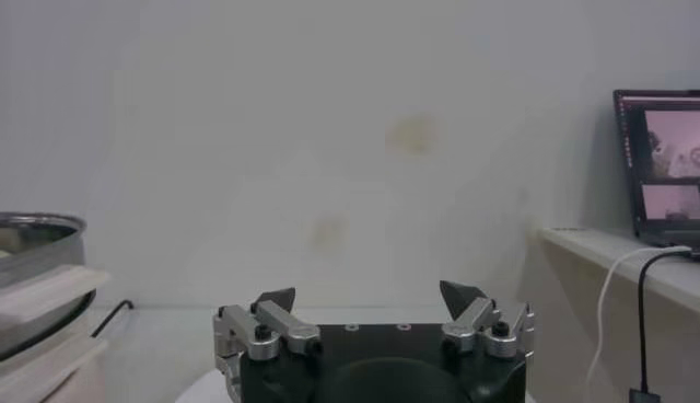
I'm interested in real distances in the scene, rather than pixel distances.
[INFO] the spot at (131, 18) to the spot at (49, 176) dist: 30.3 cm
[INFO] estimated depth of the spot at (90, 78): 58.7 cm
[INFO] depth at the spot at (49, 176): 61.2 cm
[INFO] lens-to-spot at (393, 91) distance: 62.1 cm
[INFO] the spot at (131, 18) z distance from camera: 57.5 cm
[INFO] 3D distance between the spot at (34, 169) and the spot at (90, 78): 18.5 cm
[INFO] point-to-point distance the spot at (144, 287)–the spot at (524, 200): 71.9 cm
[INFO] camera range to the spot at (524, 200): 66.7 cm
